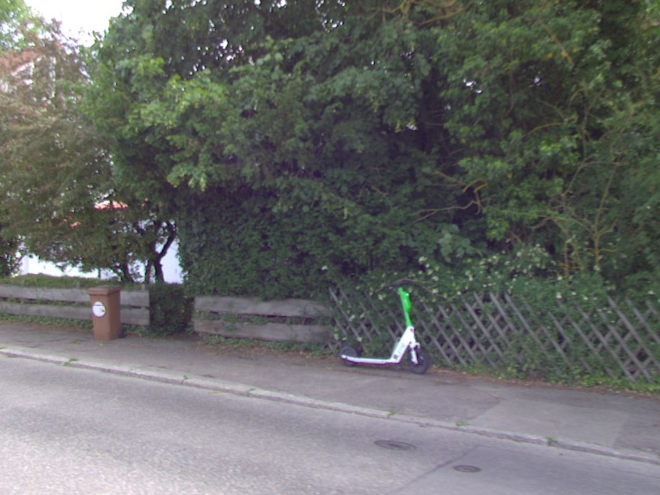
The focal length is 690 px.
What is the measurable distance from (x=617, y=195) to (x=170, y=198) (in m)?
6.58

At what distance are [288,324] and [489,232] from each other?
3.32m

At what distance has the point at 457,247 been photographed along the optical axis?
29.9 ft

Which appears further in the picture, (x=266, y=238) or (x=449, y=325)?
(x=266, y=238)

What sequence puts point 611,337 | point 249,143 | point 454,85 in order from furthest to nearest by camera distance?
point 454,85
point 249,143
point 611,337

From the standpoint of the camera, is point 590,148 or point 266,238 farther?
point 266,238

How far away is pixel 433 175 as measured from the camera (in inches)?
404

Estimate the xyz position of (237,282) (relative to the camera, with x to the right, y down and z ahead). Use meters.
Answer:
(-1.45, 0.52, 10.73)

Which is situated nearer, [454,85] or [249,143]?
[249,143]

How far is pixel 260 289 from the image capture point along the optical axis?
420 inches

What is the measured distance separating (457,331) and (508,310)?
74 cm

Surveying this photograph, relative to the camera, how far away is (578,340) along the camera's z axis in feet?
27.3

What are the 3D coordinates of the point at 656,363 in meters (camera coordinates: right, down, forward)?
(3.57, 1.23, 7.89)

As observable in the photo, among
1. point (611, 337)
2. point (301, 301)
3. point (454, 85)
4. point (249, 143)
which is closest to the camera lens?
point (611, 337)

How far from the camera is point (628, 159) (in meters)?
8.85

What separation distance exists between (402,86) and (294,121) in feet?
4.86

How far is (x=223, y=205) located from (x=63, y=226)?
4.23 m

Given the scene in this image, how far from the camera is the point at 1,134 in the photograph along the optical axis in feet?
43.4

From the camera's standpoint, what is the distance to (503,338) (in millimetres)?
8745

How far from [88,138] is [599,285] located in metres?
7.54

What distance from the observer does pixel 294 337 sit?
10.5 metres

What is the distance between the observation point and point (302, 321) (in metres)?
10.5

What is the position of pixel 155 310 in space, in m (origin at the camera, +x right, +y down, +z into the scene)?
(-3.28, 1.14, 12.85)
